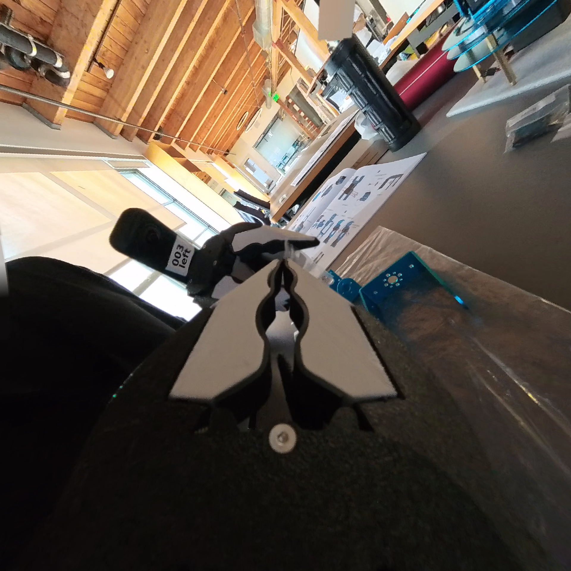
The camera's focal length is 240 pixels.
Question: Which one is less deep in the scene, pixel (243, 197) or pixel (32, 261)?
Answer: pixel (32, 261)

Question: Determine the distance from pixel (311, 371) to pixel (193, 7). In m, please.
Answer: 5.611 m

Question: Estimate the camera's range to pixel (311, 371). In m, please.
Answer: 0.071 m

Question: Which one is less deep in the scene, pixel (193, 7) or pixel (104, 331)?
Answer: pixel (104, 331)

Question: Camera distance of pixel (131, 91)? In m, please.
Answer: 3.610 m

